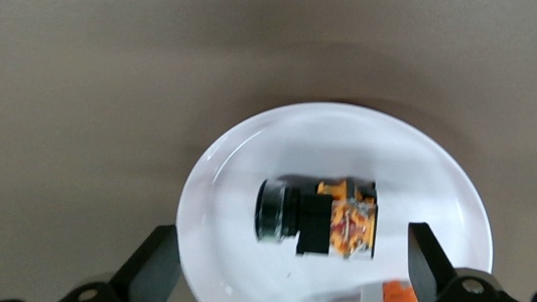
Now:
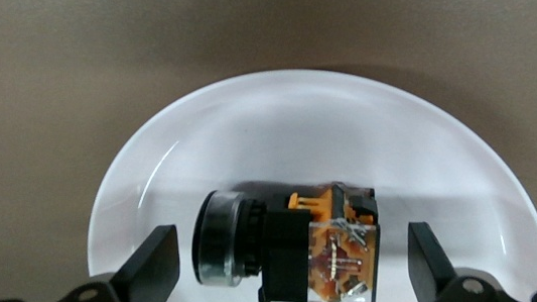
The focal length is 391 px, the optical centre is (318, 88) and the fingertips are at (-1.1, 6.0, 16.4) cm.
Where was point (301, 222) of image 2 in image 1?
[326, 202]
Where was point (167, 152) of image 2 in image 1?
[234, 150]
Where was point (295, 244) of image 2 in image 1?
[322, 216]
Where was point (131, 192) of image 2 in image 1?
[208, 176]
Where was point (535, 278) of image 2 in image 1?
[481, 244]
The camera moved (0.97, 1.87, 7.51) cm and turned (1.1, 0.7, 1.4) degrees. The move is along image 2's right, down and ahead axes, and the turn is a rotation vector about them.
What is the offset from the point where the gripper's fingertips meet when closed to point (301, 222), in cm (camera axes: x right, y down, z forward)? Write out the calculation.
In image 1: (326, 202)
Lens distortion: small
Without the rotation = (326, 202) rotated by (-1.1, -0.7, -1.4) degrees = (324, 210)
Shift in x = 324 − 301 = 23 px
Pixels from centre = 324 − 318 = 6 px
Depth = (focal length × move right − pixels from centre × move ahead) / shift = (391 × 0.97 − 6 × 7.51) / 23 = (379.27 − 45.06) / 23 = 334.21 / 23 = 14.5 cm
Right of the camera = (x − centre x) × depth / focal length = (301 − 318) × 14.5 / 391 = -0.6 cm
Down from the camera = (y − centre y) × depth / focal length = (222 − 88) × 14.5 / 391 = 5.0 cm
Offset = (right, down, depth) − fingertips = (-0.6, 5.0, 14.5) − (-1.1, 6.0, 16.4) = (0.5, -1.0, -1.9) cm
If I closed now, would that point be between the fingertips? maybe
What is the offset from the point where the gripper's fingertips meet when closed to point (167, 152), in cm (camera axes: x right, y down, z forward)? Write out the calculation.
In image 1: (234, 150)
Lens distortion: small
Without the rotation = (234, 150) rotated by (-1.1, -0.7, -1.4) degrees = (230, 160)
Shift in x = 230 − 167 = 63 px
Pixels from centre = 230 − 318 = -88 px
Depth = (focal length × move right − pixels from centre × move ahead) / shift = (391 × 0.97 − (-88) × 7.51) / 63 = (379.27 − (-660.88)) / 63 = 1040.15 / 63 = 16.5 cm
Right of the camera = (x − centre x) × depth / focal length = (167 − 318) × 16.5 / 391 = -6.4 cm
Down from the camera = (y − centre y) × depth / focal length = (152 − 88) × 16.5 / 391 = 2.7 cm
Offset = (right, down, depth) − fingertips = (-6.4, 2.7, 16.5) − (-1.1, 6.0, 16.4) = (-5.3, -3.3, 0.1) cm
If I closed now, would that point be between the fingertips? no
